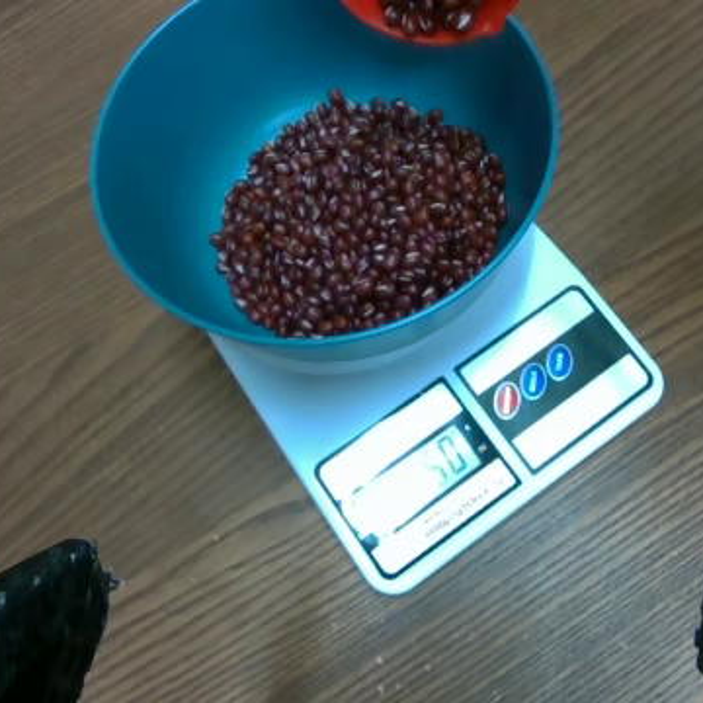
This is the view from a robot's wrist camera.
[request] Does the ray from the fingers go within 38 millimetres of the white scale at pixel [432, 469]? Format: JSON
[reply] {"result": false}
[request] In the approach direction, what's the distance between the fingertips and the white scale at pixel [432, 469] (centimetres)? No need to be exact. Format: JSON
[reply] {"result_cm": 14}
